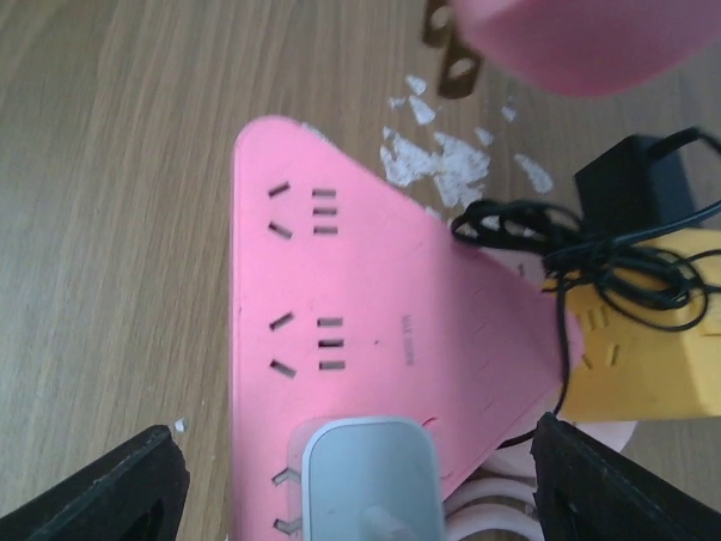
Operator: Determine the axial distance between the fingertips and the yellow block at pixel (654,360). Round it.
Robot: ~5 cm.
Operator: Still short of the black adapter at pixel (630,184) after the jaws advance 8 cm straight ahead? True or false?
Robot: True.
Operator: What is the full left/right, up/down, forward/back move of the jaws toward the flat pink socket strip at pixel (367,311)? Round it.
Robot: Right 0 cm, up 0 cm, forward 5 cm.
Operator: How far forward until the jaws are level with the white plug at pixel (498,517)? Round it.
Robot: ~5 cm.
